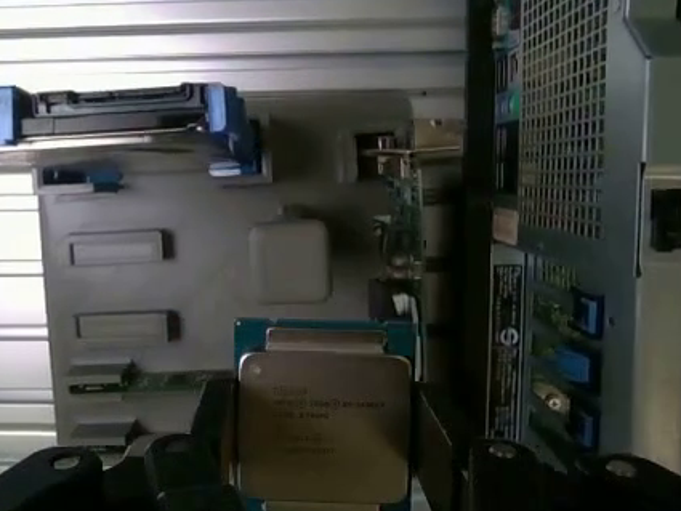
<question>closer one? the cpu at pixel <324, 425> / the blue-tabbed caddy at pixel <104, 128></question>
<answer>the cpu</answer>
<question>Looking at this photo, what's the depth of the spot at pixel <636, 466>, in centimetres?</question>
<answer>about 10.3 centimetres</answer>
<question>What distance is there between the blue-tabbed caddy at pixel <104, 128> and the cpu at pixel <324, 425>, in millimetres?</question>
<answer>about 128 millimetres</answer>
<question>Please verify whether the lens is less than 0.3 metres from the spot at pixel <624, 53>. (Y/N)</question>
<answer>Y</answer>
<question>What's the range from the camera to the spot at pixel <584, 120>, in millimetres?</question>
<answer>about 243 millimetres</answer>
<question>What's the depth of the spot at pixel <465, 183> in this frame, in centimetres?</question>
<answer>about 36.2 centimetres</answer>
